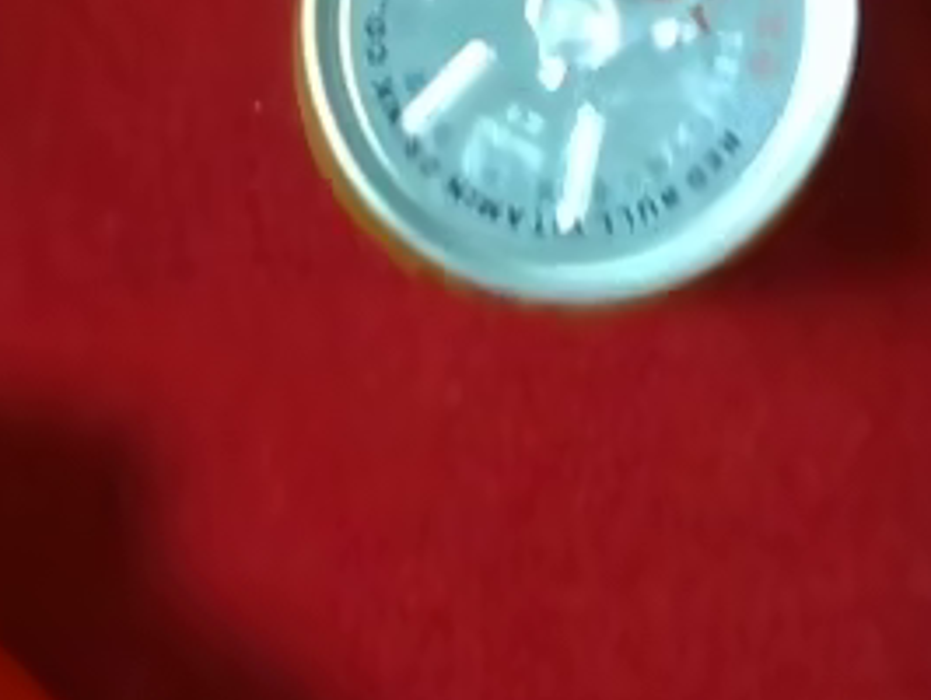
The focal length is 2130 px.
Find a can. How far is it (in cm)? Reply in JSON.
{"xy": [586, 1], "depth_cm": 23.5}
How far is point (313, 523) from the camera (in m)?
0.334
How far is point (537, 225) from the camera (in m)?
0.238
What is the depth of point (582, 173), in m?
0.238
